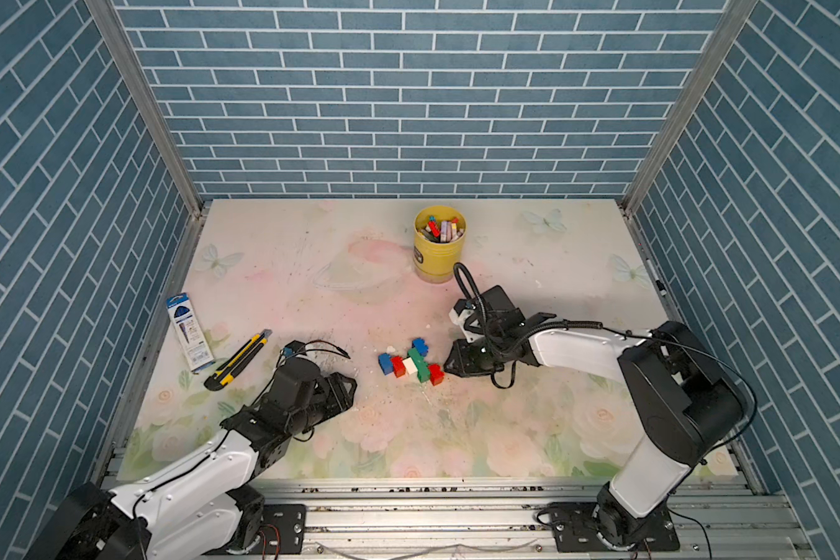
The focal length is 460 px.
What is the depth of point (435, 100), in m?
1.03
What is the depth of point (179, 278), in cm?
111.5
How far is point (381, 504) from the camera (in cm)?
78.2
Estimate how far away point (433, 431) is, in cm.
86.1
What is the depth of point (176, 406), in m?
0.89
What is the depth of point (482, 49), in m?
0.94
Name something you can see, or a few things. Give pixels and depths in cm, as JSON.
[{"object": "green lego plate", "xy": [421, 364], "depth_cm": 90.9}, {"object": "white blue pen box", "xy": [193, 341], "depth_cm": 95.9}, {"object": "aluminium base rail", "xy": [366, 537], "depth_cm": 74.7}, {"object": "yellow black utility knife", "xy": [224, 375], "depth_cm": 90.5}]
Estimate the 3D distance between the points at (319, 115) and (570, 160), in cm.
64.0
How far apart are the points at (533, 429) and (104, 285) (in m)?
0.86
